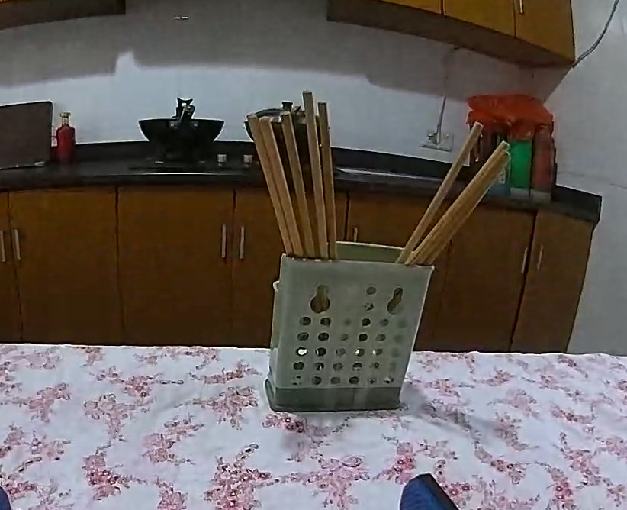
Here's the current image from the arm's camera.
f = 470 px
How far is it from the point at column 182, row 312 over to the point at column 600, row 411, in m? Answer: 1.344
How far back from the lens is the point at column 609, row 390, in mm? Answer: 549
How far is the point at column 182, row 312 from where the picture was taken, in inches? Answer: 61.2
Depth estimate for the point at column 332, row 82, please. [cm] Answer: 205.7
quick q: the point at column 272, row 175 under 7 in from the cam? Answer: No.
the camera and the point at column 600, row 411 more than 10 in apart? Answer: Yes.
